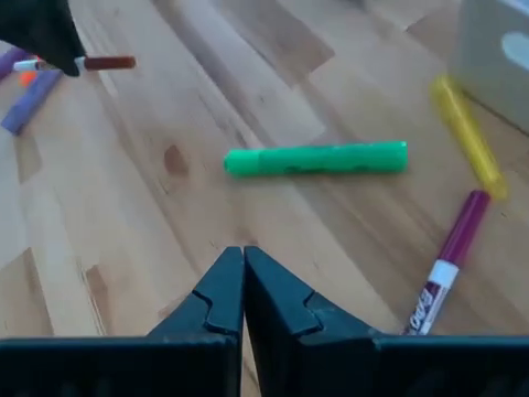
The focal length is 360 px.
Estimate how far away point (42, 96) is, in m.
0.385
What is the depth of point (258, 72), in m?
0.299
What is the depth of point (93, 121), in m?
0.351
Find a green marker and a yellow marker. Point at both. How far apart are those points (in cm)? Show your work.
Green marker: at (379, 156), depth ≈ 22.4 cm
Yellow marker: at (451, 100), depth ≈ 22.5 cm
Difference in the image plane ≈ 5.9 cm
Depth difference = 22.5 - 22.4 = 0.1 cm
Straight-line distance = √(difference in the image plane² + depth difference²) = √(5.9² + 0.1²) = 5.9 cm
